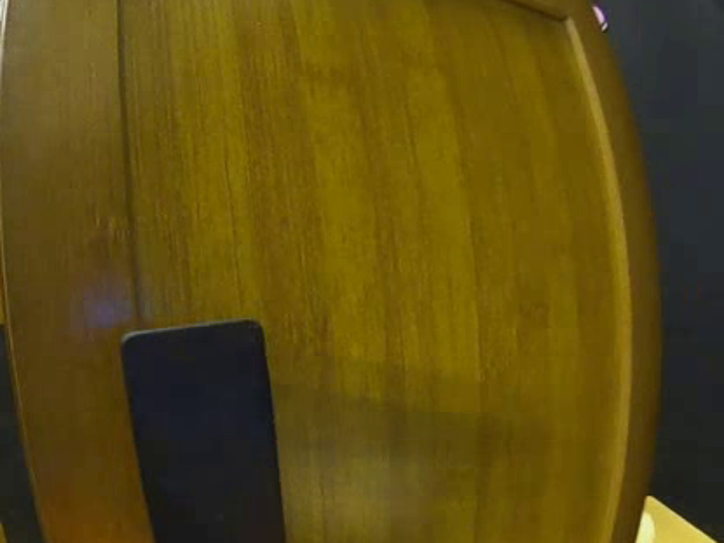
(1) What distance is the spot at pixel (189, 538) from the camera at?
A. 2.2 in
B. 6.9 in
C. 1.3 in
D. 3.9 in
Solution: D
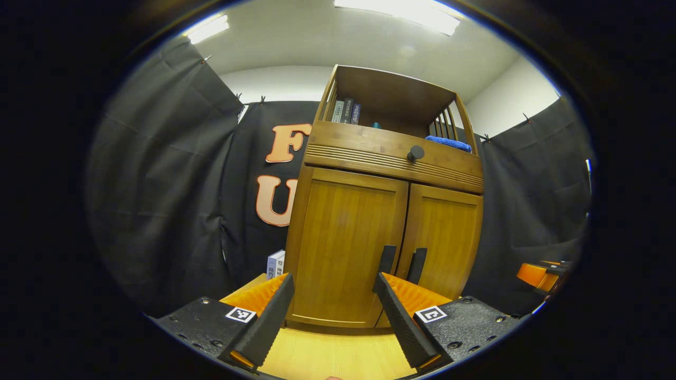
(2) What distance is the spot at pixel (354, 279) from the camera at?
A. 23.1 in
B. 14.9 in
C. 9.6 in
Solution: B
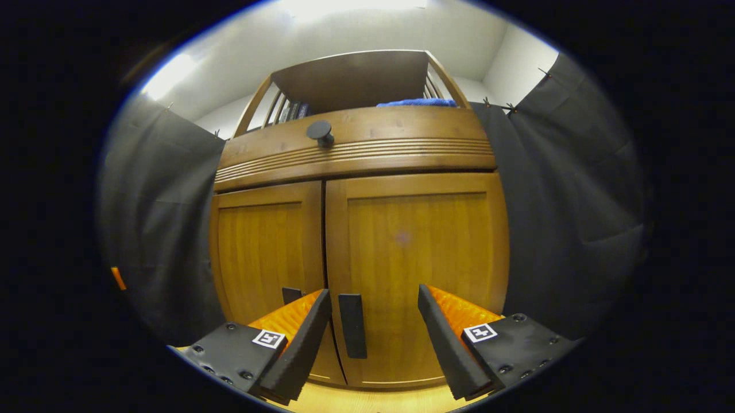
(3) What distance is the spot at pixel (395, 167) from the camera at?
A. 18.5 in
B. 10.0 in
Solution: B
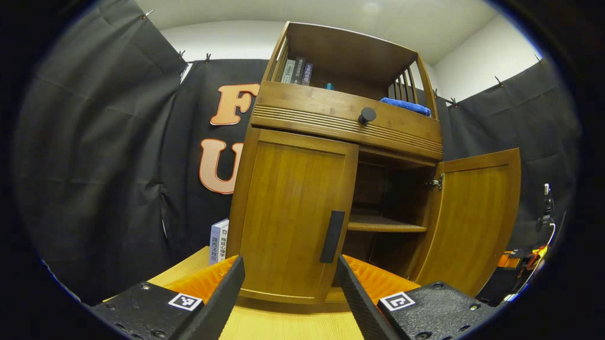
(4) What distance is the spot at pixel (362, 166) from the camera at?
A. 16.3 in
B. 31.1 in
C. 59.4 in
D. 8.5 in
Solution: B
